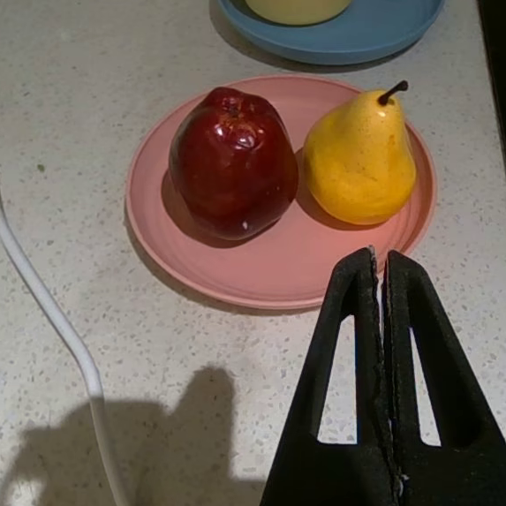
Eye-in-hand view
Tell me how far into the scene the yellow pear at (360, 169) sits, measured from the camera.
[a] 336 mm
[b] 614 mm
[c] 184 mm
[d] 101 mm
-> a
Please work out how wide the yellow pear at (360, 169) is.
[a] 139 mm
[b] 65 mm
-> b
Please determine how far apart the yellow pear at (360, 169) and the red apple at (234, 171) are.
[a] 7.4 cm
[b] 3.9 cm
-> a
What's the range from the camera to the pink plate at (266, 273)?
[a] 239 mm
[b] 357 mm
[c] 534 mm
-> b
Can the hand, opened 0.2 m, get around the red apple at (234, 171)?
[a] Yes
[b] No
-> a
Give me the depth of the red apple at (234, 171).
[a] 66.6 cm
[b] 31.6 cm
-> b
